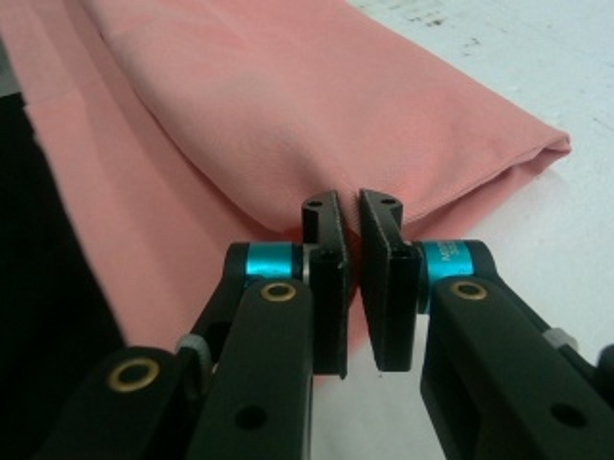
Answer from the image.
distance camera the spot at pixel (x=206, y=96)
Looks like 6.8 inches.

Say which is more distant from the camera: the spot at pixel (x=459, y=56) or the spot at pixel (x=263, y=117).
The spot at pixel (x=459, y=56) is further away.

What depth would a depth sensor at the camera report for the spot at pixel (x=91, y=46)?
It's 8.9 inches away.

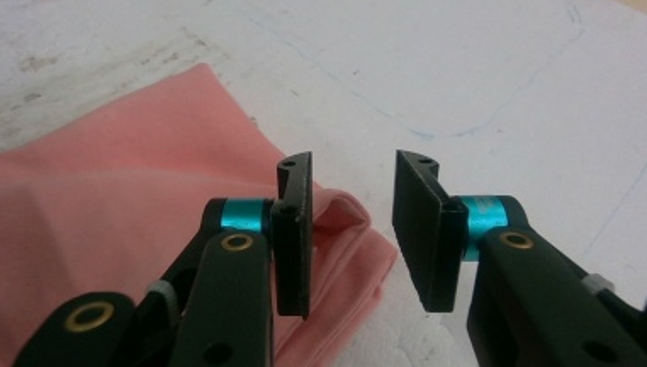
distance camera the spot at pixel (x=376, y=194)
Looks like 6.9 inches.

Say which is more distant from the camera: the spot at pixel (x=607, y=77) or the spot at pixel (x=338, y=352).
The spot at pixel (x=607, y=77) is further away.

What depth would a depth sensor at the camera report for the spot at pixel (x=230, y=68)?
It's 8.7 inches away.

